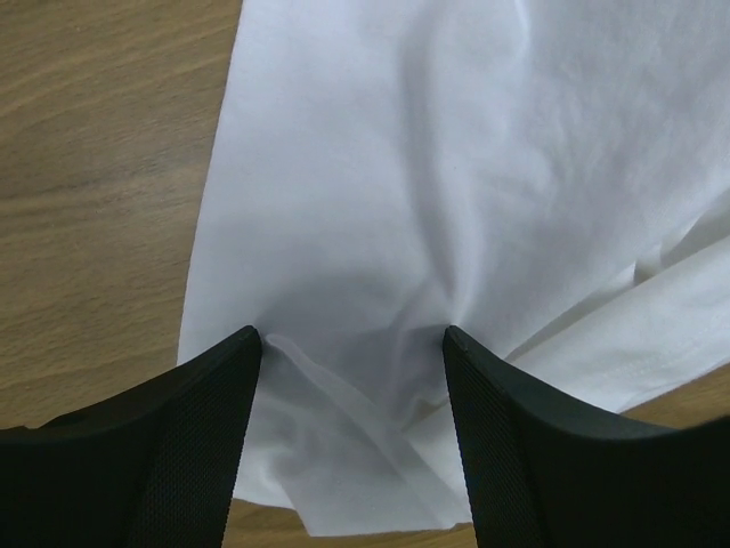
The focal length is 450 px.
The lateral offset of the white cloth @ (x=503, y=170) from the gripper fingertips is 0.050 m right.
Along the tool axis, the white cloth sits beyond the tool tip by 0.036 m.
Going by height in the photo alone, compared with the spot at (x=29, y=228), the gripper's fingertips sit lower.
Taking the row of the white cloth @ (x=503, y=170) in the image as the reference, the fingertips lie below it.
